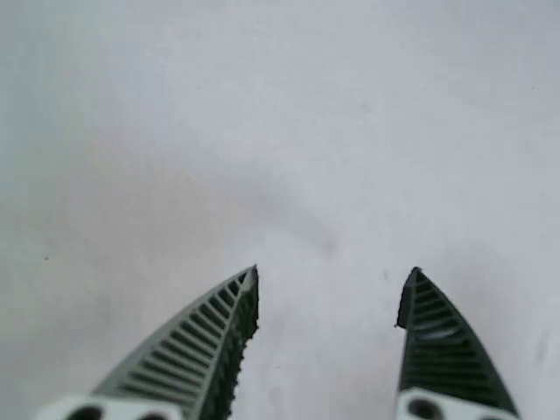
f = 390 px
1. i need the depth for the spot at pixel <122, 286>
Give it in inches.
6.7 inches.
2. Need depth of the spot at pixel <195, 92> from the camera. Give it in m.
0.199 meters.
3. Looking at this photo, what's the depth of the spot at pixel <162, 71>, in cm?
19.9 centimeters.
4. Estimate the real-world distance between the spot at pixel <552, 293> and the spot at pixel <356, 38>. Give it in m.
0.171 meters.
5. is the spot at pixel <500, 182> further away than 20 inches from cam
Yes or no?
No.
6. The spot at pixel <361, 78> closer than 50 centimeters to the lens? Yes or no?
Yes.
